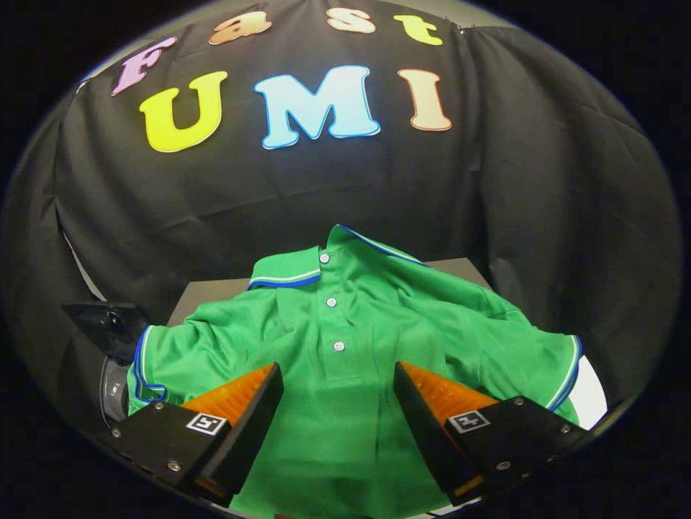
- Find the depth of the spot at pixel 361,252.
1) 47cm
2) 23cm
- 2)
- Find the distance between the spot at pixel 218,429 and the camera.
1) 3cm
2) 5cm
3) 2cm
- 2)
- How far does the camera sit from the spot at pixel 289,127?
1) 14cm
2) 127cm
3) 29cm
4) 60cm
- 4)
